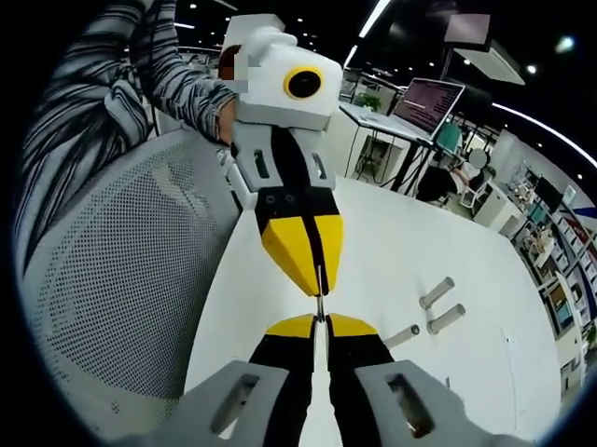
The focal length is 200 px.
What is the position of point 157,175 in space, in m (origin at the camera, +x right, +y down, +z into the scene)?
(-0.166, -0.057, 0.161)

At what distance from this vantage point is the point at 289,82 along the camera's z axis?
0.103 meters

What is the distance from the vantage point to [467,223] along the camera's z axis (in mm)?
565

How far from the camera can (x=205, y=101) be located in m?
0.160

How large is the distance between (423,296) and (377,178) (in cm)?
232.2

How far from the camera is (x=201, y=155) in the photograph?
0.763ft

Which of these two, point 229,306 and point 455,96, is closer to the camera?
point 229,306

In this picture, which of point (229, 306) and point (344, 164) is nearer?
point (229, 306)

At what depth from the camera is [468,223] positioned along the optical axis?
573 mm

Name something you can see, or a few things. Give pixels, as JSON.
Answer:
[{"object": "mesh office chair", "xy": [121, 261]}, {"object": "thin cotter pin", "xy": [319, 303]}]

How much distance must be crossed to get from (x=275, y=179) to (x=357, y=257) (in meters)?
0.232

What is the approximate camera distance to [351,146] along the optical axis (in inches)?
73.71

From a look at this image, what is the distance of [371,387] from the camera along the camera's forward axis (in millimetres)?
41

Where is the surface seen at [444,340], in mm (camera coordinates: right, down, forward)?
(208, 175, 219)

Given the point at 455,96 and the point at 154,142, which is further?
the point at 455,96

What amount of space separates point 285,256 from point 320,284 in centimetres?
2.5

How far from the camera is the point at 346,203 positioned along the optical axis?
0.427 metres

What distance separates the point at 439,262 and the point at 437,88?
599 mm
